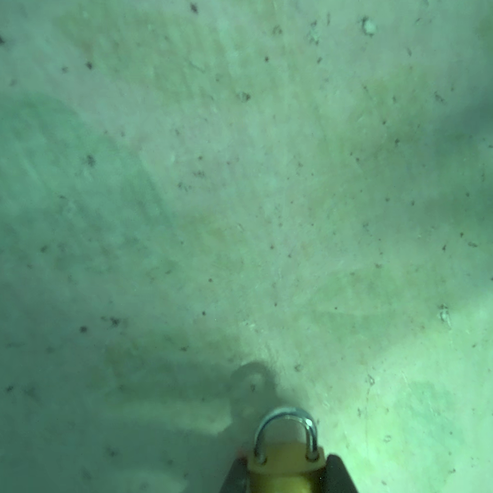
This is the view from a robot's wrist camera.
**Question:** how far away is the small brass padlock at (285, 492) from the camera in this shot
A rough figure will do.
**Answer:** around 0.09 metres

